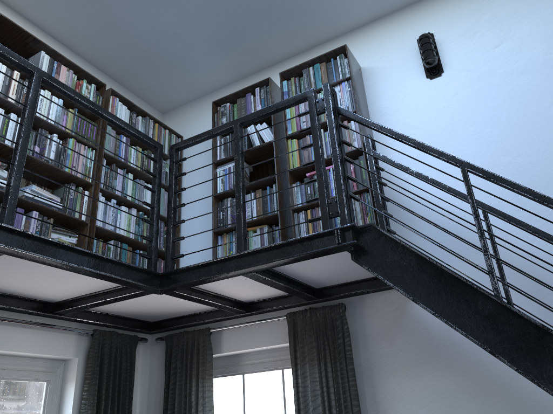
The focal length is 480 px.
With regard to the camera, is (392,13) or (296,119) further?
(392,13)

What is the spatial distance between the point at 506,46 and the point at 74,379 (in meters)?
3.54

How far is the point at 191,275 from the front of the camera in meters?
2.55

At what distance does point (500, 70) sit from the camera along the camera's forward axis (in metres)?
3.08

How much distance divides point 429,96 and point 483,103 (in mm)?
359

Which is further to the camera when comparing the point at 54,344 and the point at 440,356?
the point at 54,344

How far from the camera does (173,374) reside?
337 cm

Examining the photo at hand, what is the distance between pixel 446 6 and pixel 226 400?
324 cm

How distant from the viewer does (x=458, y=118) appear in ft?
10.2

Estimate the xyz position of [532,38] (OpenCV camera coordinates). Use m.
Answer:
(1.63, -0.95, 3.05)

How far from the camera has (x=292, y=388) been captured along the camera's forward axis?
3.16 metres

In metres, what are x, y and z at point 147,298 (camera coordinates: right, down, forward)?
(-0.83, 0.71, 3.05)

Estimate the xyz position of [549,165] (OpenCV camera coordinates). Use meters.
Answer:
(1.55, -0.13, 2.72)

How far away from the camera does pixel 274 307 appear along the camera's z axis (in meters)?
3.19

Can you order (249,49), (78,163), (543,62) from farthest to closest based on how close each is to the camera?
(249,49) > (78,163) > (543,62)

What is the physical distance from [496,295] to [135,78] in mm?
3431

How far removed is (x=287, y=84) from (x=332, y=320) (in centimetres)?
176

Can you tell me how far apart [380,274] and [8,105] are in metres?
2.40

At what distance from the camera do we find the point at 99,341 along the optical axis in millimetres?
3189

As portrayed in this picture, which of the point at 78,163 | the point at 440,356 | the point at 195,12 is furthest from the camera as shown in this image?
the point at 195,12

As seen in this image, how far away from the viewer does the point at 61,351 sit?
304cm

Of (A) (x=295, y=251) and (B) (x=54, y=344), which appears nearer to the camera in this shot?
(A) (x=295, y=251)

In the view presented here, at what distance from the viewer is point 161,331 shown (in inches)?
143
